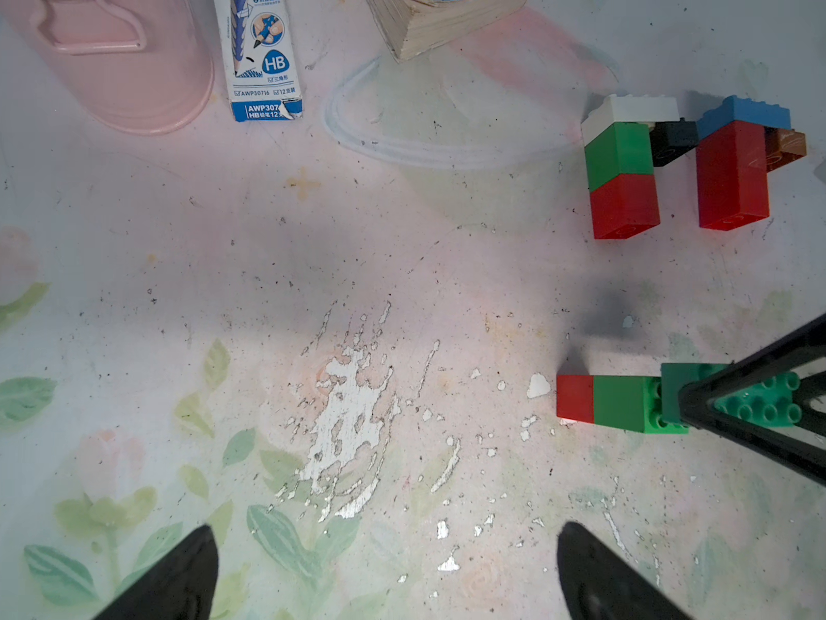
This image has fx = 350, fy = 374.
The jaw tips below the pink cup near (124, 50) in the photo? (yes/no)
yes

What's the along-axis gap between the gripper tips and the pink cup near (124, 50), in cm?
15.3 centimetres

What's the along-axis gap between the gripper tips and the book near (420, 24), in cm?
25.0 centimetres

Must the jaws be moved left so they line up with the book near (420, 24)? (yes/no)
no

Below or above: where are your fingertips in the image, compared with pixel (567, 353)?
below

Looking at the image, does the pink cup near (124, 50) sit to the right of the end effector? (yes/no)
no

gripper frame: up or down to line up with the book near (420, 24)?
up

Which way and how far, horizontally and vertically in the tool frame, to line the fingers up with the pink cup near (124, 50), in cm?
left 13.1 centimetres, then up 12.7 centimetres

